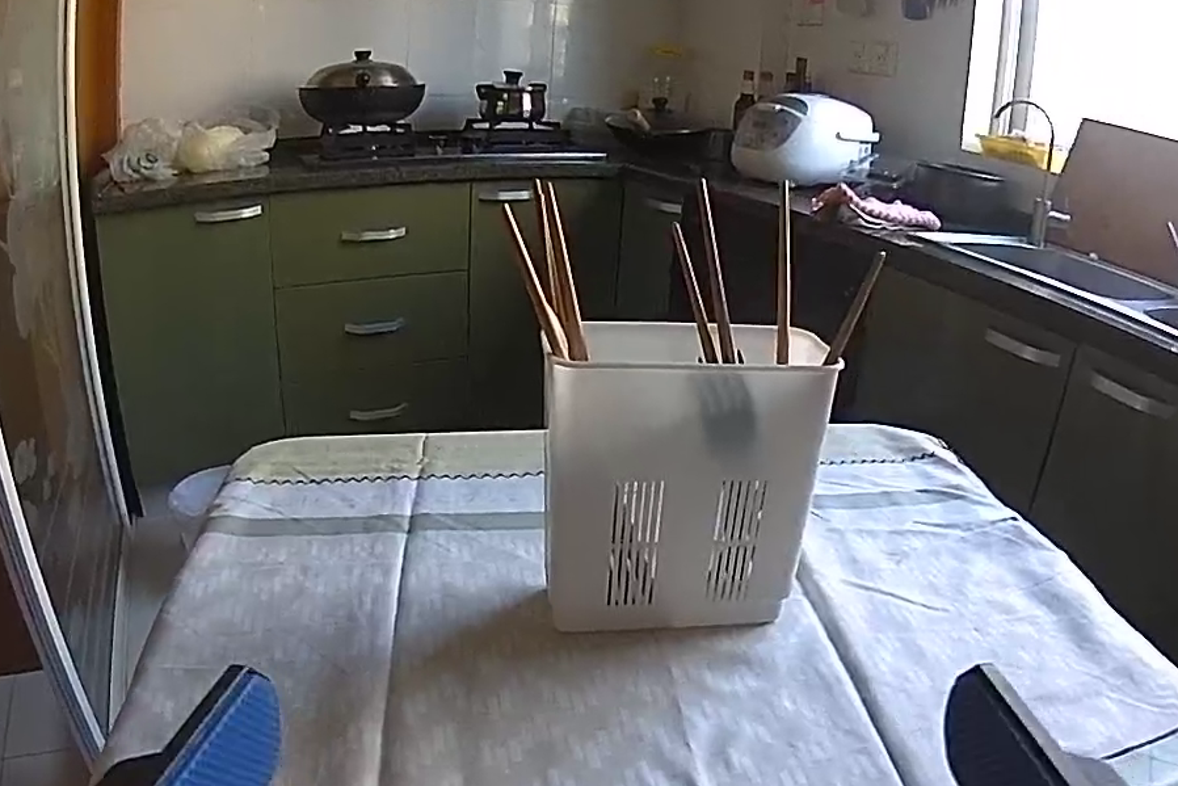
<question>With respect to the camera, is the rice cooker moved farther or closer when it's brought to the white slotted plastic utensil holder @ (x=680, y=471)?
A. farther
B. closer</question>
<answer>B</answer>
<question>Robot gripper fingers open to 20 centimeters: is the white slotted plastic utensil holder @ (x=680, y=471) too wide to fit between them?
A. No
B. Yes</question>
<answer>A</answer>
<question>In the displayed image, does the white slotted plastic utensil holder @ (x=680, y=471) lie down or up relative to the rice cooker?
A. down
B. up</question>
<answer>A</answer>
